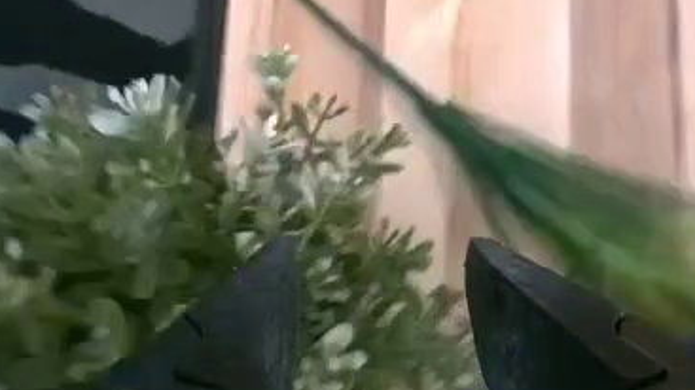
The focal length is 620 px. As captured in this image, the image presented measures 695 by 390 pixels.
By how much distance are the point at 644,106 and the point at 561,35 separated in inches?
1.88

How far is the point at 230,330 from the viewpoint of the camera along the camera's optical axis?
0.07 m

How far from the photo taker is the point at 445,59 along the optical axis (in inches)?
11.52

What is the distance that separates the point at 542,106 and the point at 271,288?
0.22 metres

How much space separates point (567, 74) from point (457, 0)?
2.52 inches

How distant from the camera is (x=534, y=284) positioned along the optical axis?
8.5 cm

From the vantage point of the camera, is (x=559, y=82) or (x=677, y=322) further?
(x=559, y=82)

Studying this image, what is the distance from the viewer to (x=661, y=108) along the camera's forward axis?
256 mm

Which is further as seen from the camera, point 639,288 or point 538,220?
point 538,220

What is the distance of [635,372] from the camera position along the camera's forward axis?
63mm

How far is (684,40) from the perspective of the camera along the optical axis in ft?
0.84

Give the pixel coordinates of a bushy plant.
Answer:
(95,248)

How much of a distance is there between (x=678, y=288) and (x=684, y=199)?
0.156 ft

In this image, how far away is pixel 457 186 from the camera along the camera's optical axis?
0.28 m

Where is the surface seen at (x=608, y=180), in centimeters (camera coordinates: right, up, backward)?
(11.0, 0.6, -26.1)

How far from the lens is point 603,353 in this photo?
0.07 metres

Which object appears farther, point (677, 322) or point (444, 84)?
point (444, 84)

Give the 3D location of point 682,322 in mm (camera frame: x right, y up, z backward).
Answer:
(117, -44, -219)
